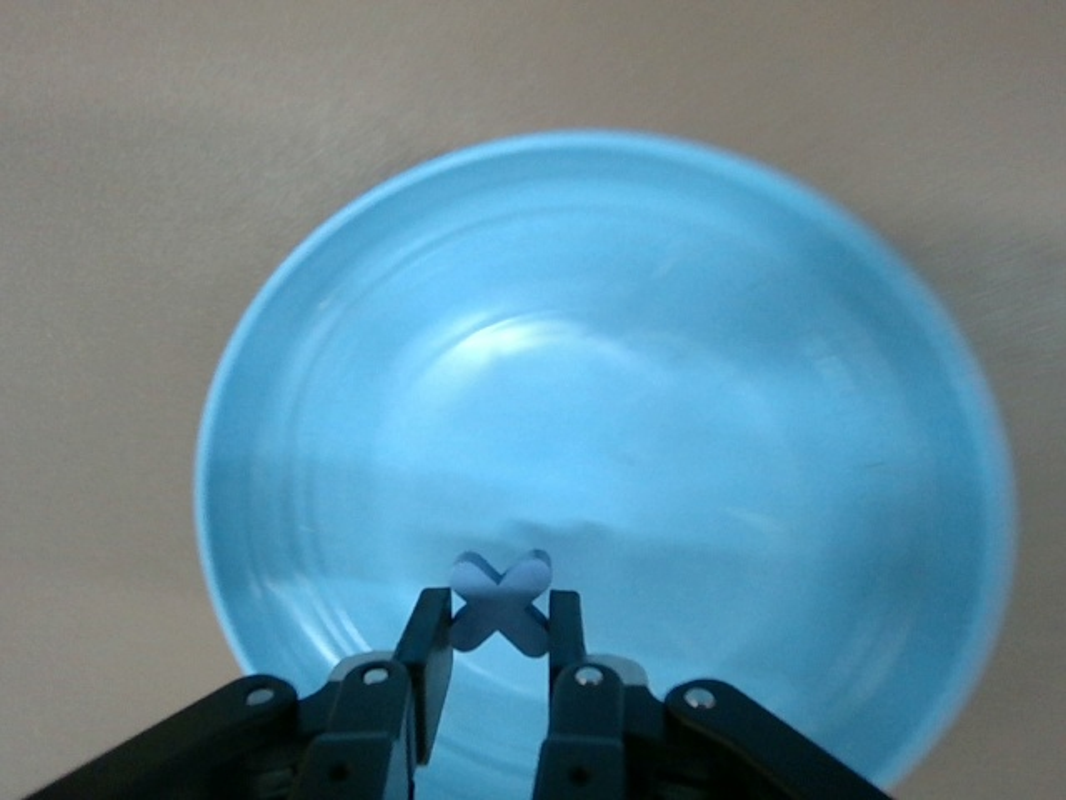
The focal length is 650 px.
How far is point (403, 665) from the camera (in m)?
0.121
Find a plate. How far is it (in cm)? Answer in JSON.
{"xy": [700, 334], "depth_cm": 16.5}
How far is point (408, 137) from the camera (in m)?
0.169
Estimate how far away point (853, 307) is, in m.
0.148
